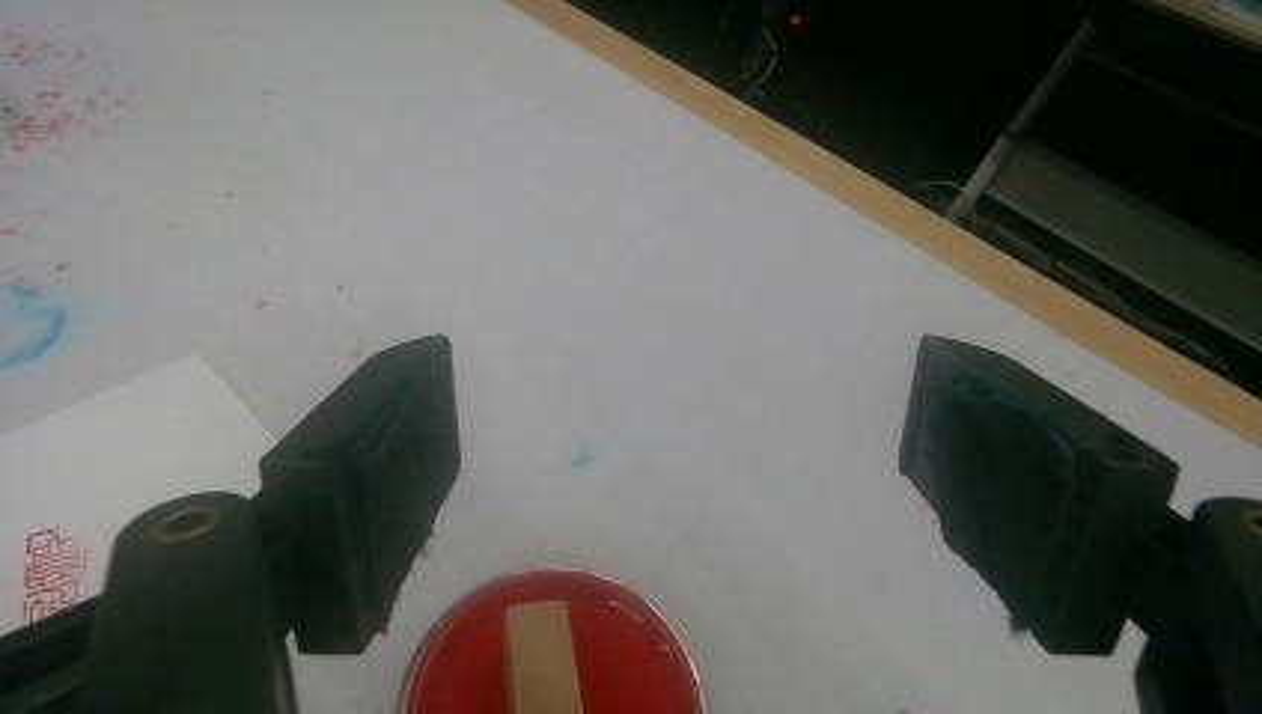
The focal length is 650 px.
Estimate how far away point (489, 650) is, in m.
0.170
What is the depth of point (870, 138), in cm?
162.7
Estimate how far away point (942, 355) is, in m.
0.091
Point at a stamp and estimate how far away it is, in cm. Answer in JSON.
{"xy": [540, 658], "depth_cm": 14.9}
